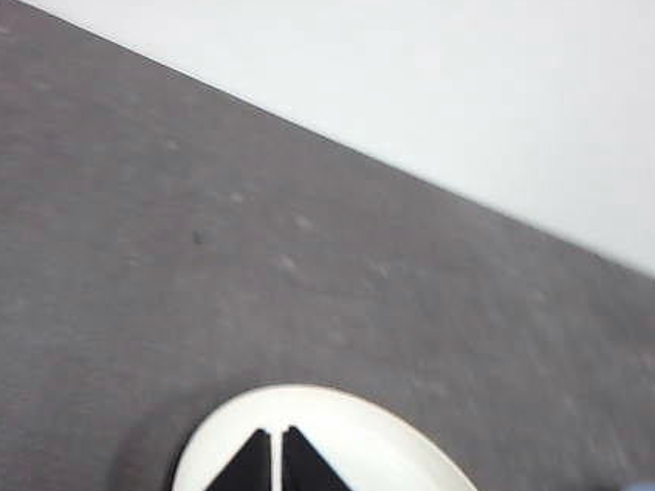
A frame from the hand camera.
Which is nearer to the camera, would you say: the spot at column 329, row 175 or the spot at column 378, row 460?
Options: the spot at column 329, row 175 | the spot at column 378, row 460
the spot at column 378, row 460
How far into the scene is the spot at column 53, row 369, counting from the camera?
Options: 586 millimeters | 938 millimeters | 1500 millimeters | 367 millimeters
367 millimeters
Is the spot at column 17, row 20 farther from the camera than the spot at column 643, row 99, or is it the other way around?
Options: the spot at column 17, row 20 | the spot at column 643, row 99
the spot at column 643, row 99
